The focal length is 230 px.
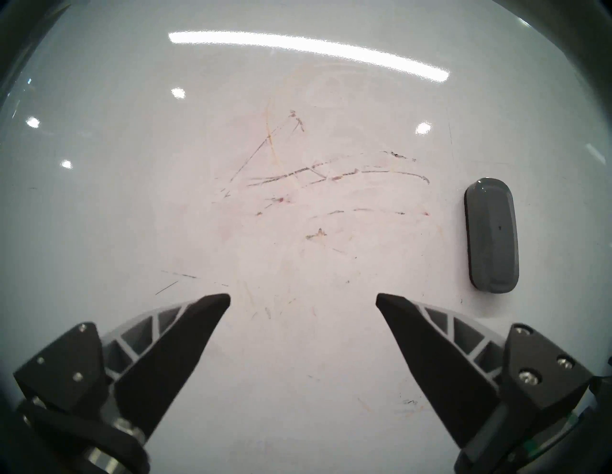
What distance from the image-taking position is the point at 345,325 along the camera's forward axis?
8.78 inches

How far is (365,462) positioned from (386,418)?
0.057 meters

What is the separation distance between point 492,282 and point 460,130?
187mm

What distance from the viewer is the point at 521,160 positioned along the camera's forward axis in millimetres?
269

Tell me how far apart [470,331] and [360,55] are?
12.97 inches

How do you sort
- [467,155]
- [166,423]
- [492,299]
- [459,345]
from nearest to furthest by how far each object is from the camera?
[459,345] → [166,423] → [492,299] → [467,155]

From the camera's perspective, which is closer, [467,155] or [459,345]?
[459,345]

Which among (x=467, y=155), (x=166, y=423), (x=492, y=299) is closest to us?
(x=166, y=423)

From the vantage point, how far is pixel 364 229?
23.8cm

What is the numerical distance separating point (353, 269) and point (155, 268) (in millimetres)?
196

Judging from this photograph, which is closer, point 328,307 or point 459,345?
point 459,345

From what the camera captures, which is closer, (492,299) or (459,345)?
(459,345)

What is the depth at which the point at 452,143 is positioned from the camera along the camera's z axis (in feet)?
0.858

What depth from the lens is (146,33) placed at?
0.251 meters

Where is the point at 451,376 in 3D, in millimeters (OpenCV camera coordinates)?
(46, 44, 65)

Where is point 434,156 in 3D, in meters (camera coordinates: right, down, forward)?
(0.151, -0.092, 0.257)

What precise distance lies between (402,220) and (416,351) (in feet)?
0.603

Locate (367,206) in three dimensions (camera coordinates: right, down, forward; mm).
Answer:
(67, -31, 242)

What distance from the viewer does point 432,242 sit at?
24.2 centimetres

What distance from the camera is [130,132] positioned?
0.760 feet

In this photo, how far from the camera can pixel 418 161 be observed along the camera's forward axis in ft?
0.834

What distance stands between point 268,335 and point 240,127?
21.6 centimetres

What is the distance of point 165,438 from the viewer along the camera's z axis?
190 mm
